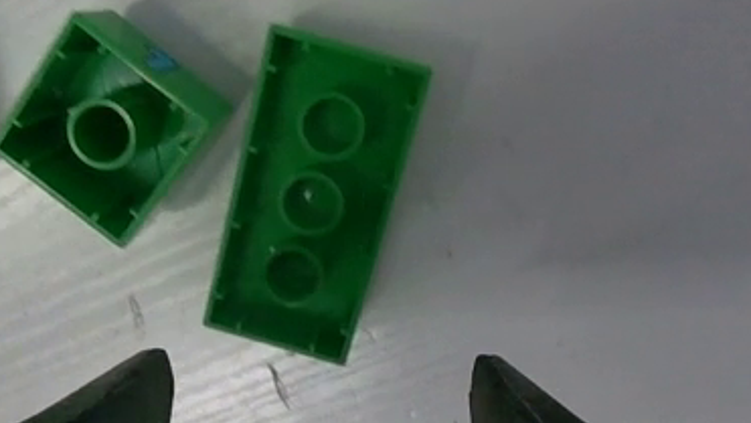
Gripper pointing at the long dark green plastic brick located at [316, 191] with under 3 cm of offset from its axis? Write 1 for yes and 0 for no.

1

